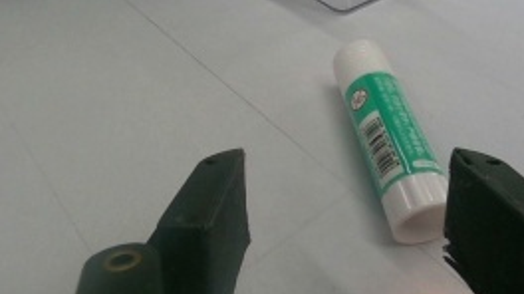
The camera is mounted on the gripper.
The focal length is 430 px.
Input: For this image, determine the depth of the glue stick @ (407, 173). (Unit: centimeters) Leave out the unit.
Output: 15.3
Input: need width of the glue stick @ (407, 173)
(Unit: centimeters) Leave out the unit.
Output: 2.3
